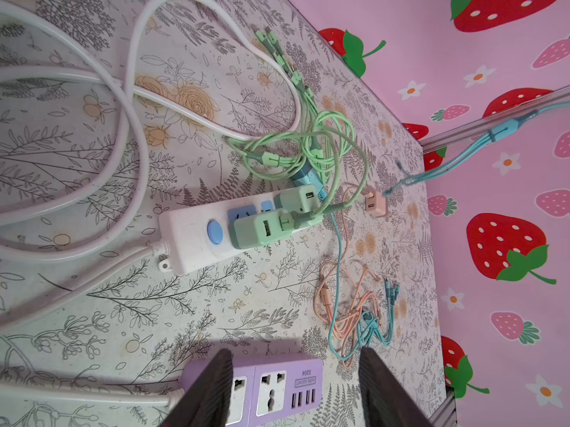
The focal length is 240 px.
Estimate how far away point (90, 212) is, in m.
0.178
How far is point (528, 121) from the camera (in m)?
0.649
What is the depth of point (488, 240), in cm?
67.4
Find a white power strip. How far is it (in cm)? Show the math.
Position in the image: (194, 228)
Edge pixels: (220, 201), (230, 257)
Apparent span = sqrt((230 - 220)**2 + (257 - 201)**2) = 57 px
Real span ~ 5.0 cm
Distance = focal length * real span / apparent span = 240 * 5.0 / 57 = 21.1 cm
